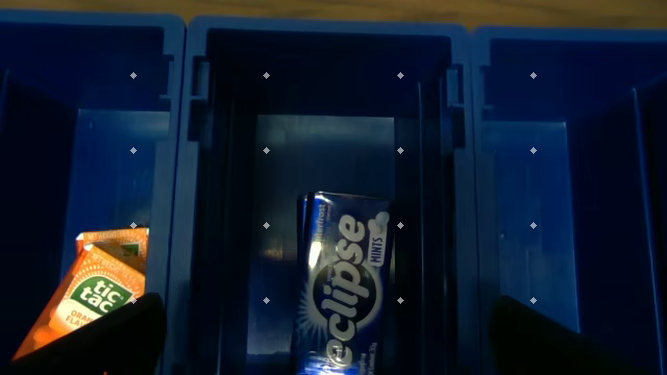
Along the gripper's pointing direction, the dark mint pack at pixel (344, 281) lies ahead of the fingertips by 0.036 m.
